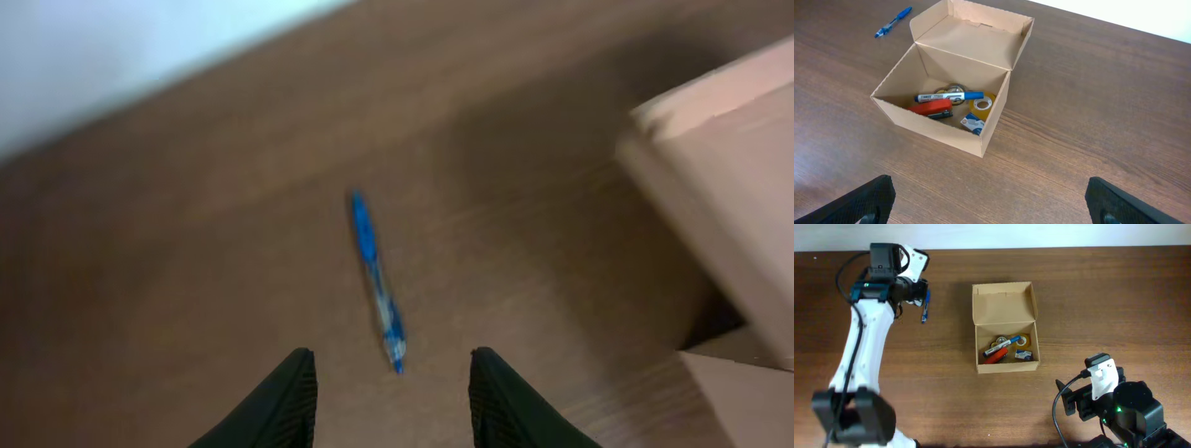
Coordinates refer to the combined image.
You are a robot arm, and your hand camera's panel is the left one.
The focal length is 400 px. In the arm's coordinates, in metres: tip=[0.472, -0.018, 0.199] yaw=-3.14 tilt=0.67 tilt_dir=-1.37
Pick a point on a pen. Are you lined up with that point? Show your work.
Pen: at (376, 280)
Going straight down, the gripper lands at: (438, 328)
Offset right in the image ≈ -0.046 m
Offset up in the image ≈ 0.033 m
Image right, in the arm's axes = (cos(yaw), sin(yaw)) = (cos(-3.14), sin(-3.14)) = (-1.000, -0.002)
Image up, in the arm's axes = (-sin(yaw), cos(yaw)) = (0.002, -1.000)
Move = offset right × image right + offset up × image up = -0.046 × (-1.000, -0.002) + 0.033 × (0.002, -1.000) = (0.046, -0.033) m
Target = tip + move = (0.472, -0.018) + (0.046, -0.033) = (0.518, -0.051) m
Distance to move = √(0.046² + (-0.033)²) = 0.057 m
Lined up (within 0.02 m)? 0.057 ≥ 0.02, so no
